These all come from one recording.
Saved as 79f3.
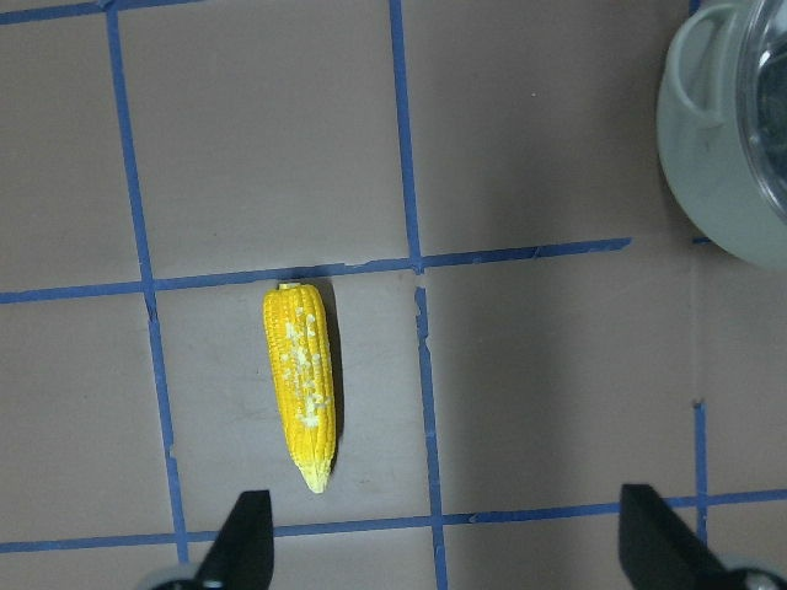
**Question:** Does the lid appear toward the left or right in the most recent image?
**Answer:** right

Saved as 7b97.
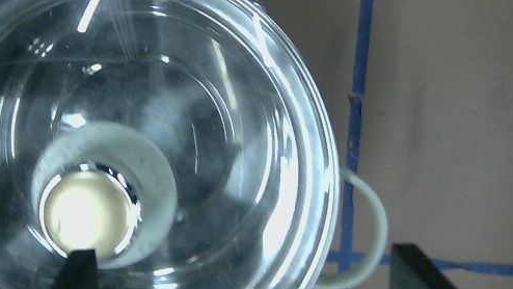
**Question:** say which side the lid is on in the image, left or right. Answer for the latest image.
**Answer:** left

